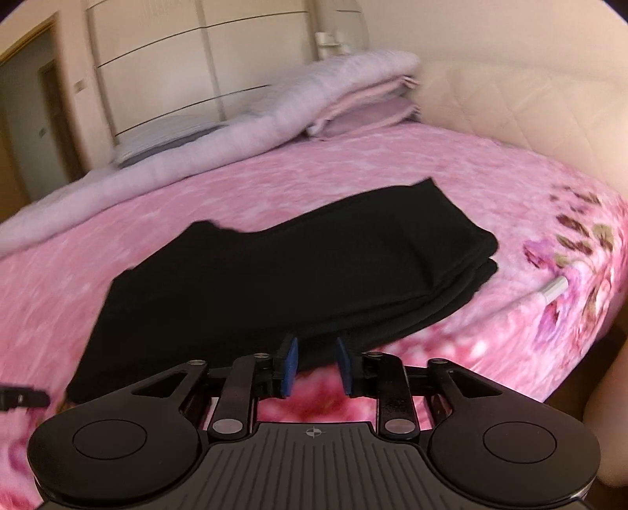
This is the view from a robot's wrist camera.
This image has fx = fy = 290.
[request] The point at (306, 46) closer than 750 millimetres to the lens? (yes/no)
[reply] no
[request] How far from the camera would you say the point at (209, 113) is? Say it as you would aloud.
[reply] one thousand nine hundred ten millimetres
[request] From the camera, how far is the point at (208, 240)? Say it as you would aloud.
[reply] three hundred sixty-five millimetres
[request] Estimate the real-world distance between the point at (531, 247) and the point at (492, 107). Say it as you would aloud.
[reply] six hundred forty-one millimetres
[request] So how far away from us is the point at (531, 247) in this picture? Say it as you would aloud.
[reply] two hundred ninety-two millimetres
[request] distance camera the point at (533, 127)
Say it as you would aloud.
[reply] five hundred forty-three millimetres
